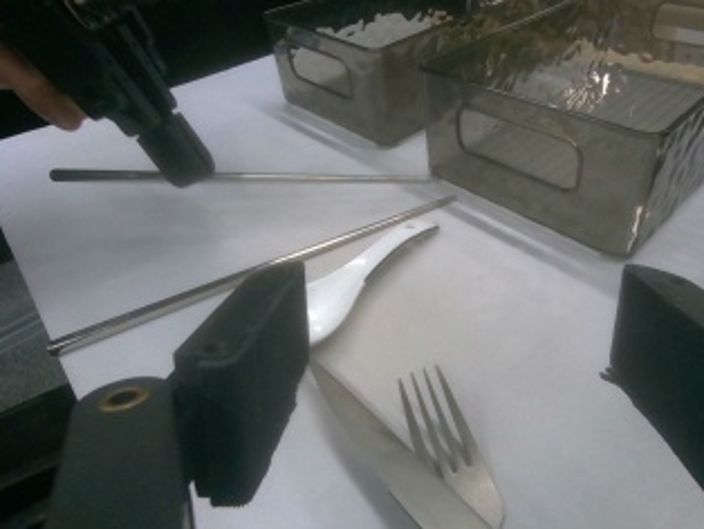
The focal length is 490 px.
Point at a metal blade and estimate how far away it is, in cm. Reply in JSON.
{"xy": [424, 496], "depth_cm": 16.6}
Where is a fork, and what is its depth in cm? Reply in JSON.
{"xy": [454, 462], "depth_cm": 18.7}
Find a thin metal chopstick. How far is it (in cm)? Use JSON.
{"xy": [97, 332], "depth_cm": 25.4}
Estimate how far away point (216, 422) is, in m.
0.065
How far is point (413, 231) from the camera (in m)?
0.293
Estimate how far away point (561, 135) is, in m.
0.244
